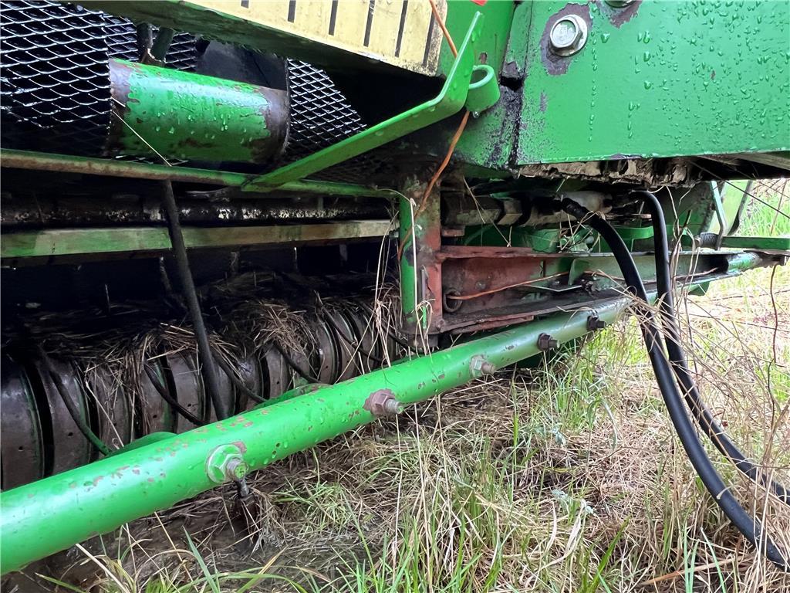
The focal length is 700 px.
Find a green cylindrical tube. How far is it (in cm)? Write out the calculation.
Location: (193, 116)
Opposite edges: (113, 105), (286, 129)
Apparent size = sqrt((286 - 113)**2 + (129 - 105)**2) = 175 px
Actual size ~ 24.6 cm
Depth = focal length * actual size / apparent size = 700 * 24.6 / 175 = 98.4 cm
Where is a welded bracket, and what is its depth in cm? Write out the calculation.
Location: (400, 122)
Opposite edges: (244, 191), (486, 69)
Apparent size = sqrt((486 - 244)**2 + (191 - 69)**2) = 271 px
Actual size ~ 41.7 cm
Depth = focal length * actual size / apparent size = 700 * 41.7 / 271 = 107.7 cm
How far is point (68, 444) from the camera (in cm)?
124.2
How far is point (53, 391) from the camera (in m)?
1.237
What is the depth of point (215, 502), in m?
1.568
